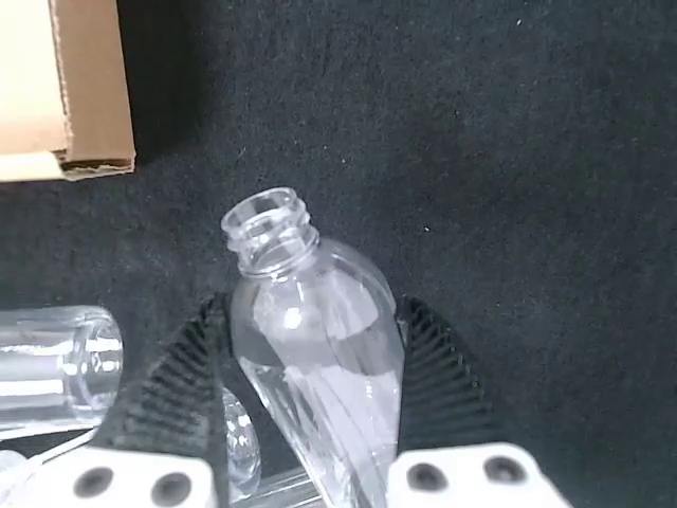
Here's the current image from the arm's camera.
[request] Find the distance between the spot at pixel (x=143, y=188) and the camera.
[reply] 18 centimeters
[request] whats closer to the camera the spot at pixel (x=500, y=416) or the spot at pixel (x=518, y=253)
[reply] the spot at pixel (x=500, y=416)
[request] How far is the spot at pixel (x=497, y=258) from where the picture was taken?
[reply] 19 centimeters
